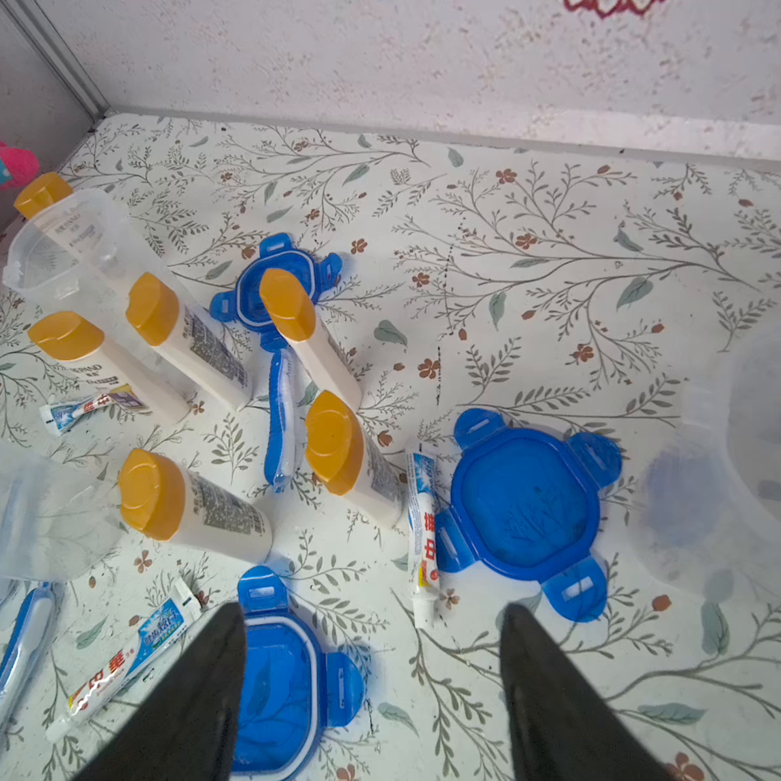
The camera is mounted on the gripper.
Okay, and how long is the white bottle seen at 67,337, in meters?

0.118 m

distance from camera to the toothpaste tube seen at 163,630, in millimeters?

289 mm

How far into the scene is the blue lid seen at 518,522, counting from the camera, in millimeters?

270 mm

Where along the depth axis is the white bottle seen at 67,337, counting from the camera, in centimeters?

27.0 cm

